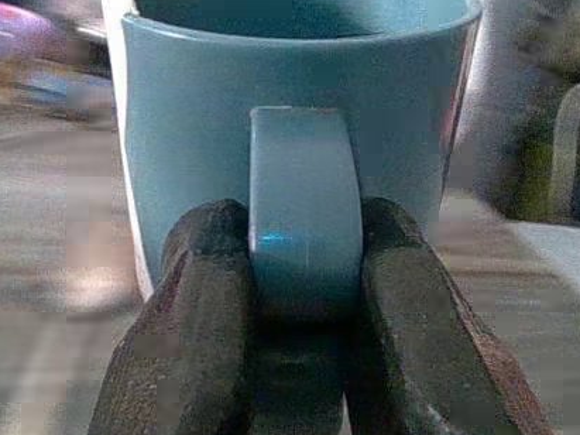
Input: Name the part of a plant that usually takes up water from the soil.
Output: The roots
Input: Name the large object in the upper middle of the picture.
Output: A blue-green mug
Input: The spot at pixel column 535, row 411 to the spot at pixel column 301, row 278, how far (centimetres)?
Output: 2.9
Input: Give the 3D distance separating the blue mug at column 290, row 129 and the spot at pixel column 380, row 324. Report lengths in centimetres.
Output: 3.4
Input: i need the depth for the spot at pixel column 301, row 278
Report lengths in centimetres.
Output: 7.4
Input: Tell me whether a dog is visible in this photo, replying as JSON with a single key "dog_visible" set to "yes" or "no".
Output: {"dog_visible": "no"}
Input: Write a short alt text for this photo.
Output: Two dark gripper fingers sit on either side of the handle of a blue-green mug, with a blurred background behind.
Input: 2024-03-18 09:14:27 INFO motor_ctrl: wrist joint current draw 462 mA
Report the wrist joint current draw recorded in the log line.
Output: The wrist joint current draw was 462 mA.
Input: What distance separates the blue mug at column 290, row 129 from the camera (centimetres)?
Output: 8.7
